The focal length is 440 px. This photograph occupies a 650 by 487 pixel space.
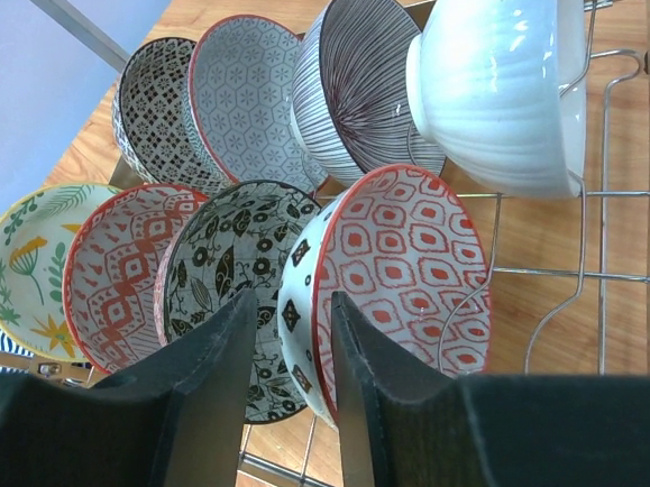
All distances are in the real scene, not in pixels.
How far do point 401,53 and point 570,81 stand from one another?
95 millimetres

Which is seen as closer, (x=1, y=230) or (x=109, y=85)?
(x=1, y=230)

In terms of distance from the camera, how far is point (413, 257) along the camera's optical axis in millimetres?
217

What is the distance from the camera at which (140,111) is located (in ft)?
0.900

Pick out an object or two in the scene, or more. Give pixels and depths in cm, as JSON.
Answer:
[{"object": "black-leaf bowl", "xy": [230, 260], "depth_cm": 25.1}, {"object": "red-lozenge bowl", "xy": [399, 270], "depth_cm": 21.8}, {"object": "ribbed white bowl", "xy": [505, 80], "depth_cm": 15.4}]

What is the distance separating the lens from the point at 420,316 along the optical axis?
0.219 meters

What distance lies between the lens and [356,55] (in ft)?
0.867

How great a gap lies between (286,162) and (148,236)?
0.359 ft

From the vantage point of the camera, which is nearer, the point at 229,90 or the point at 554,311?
the point at 554,311

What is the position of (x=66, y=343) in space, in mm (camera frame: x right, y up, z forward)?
(-174, -68, 285)

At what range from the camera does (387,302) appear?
218 mm

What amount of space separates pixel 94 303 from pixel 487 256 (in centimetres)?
23.9

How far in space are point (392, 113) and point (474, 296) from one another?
0.132 m

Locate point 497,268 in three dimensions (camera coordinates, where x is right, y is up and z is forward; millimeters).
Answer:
(96, -14, 245)

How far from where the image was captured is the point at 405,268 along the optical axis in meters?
0.218

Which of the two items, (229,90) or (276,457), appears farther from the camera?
(229,90)

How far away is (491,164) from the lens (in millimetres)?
178

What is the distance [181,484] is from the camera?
66 millimetres
